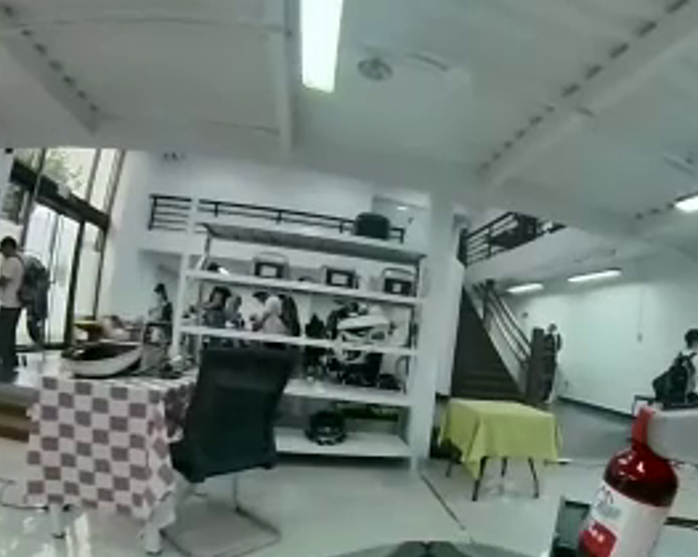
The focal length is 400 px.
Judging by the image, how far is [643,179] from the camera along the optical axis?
10.243ft

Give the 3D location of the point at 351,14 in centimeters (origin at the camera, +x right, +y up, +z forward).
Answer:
(-3.3, 152.8, 220.8)

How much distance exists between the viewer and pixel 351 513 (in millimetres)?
2163

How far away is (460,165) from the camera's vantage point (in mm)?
3866

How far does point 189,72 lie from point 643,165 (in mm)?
3742

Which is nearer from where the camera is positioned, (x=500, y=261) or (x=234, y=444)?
(x=234, y=444)

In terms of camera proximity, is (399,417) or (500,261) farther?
(500,261)

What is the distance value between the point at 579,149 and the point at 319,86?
2.157 metres

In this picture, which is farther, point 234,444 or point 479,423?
point 479,423

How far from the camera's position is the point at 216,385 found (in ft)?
5.394

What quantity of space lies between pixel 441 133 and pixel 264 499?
3.112 meters

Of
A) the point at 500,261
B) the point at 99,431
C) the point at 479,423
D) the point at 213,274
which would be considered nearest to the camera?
the point at 99,431

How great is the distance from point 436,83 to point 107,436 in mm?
2827

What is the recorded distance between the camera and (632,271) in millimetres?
4696

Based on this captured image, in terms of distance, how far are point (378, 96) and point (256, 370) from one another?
7.400ft

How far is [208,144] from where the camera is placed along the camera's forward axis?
377.2 cm

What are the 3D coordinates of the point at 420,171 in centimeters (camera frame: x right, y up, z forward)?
(66.8, 105.4, 387.0)

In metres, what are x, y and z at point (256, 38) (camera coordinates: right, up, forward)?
(-0.633, 1.556, 2.528)

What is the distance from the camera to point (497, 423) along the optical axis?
2440 mm

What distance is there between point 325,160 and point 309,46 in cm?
181.8

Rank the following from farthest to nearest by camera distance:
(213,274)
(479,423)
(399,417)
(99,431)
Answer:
(399,417)
(213,274)
(479,423)
(99,431)

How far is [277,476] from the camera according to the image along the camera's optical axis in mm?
2672

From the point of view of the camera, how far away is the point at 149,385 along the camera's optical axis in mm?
1689
